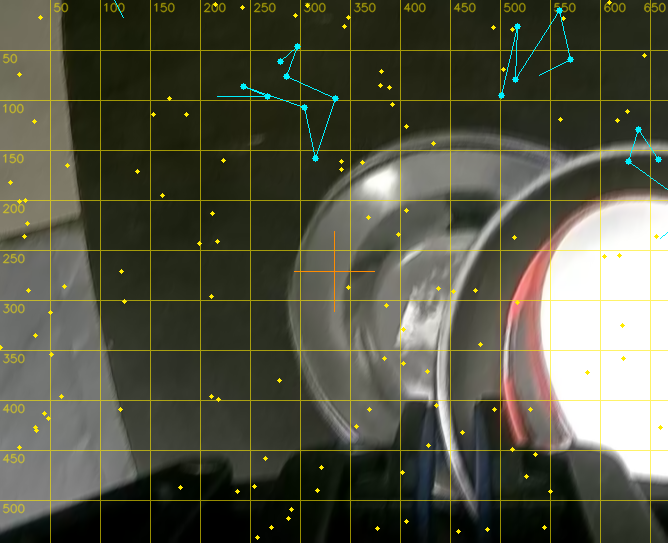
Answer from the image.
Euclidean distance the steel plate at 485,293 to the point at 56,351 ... 101 centimetres
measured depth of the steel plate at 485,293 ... 15 centimetres
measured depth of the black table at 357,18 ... 38 centimetres
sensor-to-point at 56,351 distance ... 104 centimetres
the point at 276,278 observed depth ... 29 centimetres
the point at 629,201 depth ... 16 centimetres
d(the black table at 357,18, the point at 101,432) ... 79 centimetres
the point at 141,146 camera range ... 31 centimetres
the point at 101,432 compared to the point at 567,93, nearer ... the point at 567,93
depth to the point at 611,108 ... 36 centimetres
